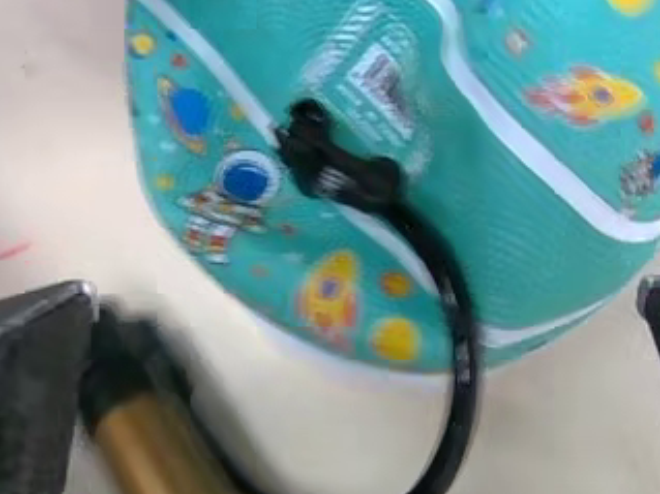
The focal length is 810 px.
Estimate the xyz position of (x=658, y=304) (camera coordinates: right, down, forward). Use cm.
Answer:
(4.0, 0.7, 10.0)

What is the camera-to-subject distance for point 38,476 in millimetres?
78

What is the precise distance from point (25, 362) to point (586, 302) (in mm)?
147

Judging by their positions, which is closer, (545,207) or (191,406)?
(545,207)

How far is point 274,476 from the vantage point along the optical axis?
244 millimetres

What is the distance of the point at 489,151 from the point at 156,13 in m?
0.104

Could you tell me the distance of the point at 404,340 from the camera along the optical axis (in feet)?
0.683

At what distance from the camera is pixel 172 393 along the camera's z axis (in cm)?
24.3

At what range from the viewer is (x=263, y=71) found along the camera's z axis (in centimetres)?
21.8

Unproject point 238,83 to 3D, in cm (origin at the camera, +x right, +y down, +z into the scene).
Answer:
(-2.5, -4.5, 22.1)

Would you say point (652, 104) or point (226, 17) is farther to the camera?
point (226, 17)

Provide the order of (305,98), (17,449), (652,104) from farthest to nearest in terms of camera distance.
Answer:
(305,98), (652,104), (17,449)

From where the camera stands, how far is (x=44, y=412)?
80mm

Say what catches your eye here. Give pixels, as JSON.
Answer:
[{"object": "needle", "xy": [311, 145]}]

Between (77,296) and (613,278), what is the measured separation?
134 mm

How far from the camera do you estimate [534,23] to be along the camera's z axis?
175 mm

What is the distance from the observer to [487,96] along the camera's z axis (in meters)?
0.183

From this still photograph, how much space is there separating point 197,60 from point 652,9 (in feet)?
0.386
